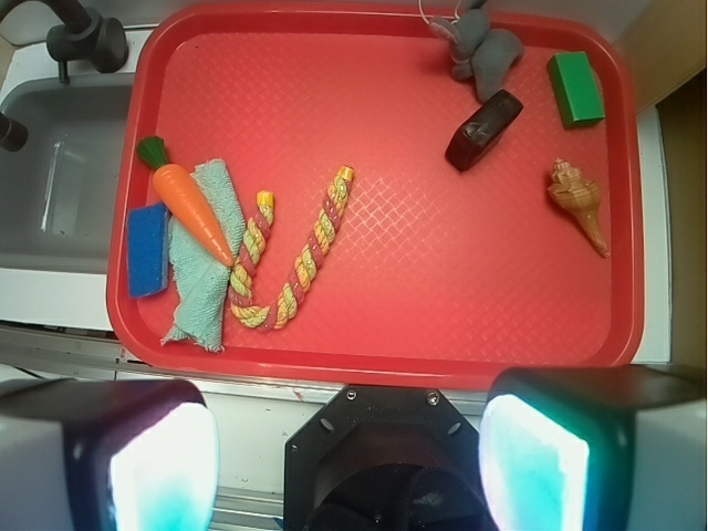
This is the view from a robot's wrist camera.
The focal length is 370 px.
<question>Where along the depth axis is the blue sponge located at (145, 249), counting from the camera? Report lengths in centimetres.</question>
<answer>27.1 centimetres</answer>
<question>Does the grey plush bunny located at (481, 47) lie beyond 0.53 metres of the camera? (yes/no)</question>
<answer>no</answer>
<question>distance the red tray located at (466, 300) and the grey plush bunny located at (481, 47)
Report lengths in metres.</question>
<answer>0.189 metres</answer>
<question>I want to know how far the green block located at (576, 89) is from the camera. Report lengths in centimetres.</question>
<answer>26.9 centimetres</answer>
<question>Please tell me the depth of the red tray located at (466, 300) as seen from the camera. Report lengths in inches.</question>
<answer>10.7 inches</answer>
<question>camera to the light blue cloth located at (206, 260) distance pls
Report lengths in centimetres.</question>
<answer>26.9 centimetres</answer>
